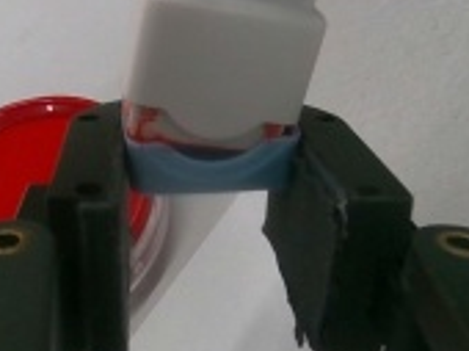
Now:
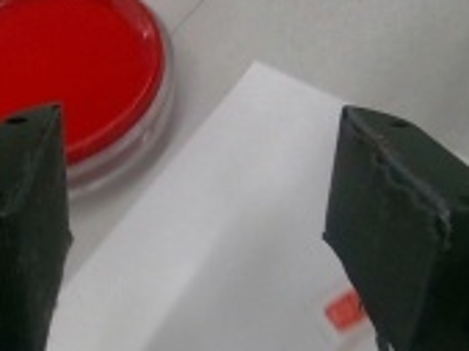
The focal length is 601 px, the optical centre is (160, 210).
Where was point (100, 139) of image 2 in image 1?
hidden
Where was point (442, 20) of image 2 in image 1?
[451, 117]
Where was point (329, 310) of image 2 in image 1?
out of view
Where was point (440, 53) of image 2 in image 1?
[450, 155]
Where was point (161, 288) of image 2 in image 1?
out of view
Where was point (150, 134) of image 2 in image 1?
[141, 264]
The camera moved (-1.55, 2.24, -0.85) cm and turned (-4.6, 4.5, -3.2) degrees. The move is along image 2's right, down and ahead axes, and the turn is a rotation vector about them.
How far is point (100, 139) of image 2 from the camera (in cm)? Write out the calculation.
In image 1: hidden, so can't triangulate
Depth by eye ≈ 15.9 cm
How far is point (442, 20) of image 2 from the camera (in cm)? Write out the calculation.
In image 1: (451, 117)
Lens distortion: small
Corrected for the turn = (451, 117) rotated by (4.6, -4.5, 3.2) degrees = (404, 86)
Disparity in y = 86 - 20 = 66 px
Pixels from centre = 86 - 210 = -124 px
Depth = (focal length * move down - pixels from centre * move ahead) / disparity = (601 * 2.24 - (-124) * (-0.85)) / 66 = (1346.24 - 105.4) / 66 = 1240.84 / 66 = 18.8 cm
